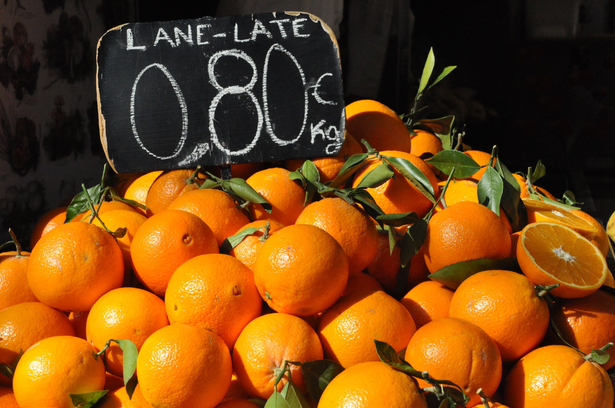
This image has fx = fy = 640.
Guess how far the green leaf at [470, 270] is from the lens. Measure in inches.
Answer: Roughly 20.3 inches.
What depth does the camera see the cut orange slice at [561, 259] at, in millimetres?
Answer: Roughly 509 millimetres from the viewpoint.
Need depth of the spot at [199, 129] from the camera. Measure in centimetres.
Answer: That's 65.2 centimetres.
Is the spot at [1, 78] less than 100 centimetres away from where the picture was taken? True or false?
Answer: true
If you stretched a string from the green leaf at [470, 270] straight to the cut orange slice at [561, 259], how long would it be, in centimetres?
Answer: I get 7.1 centimetres.
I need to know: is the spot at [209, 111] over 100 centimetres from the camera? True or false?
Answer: false
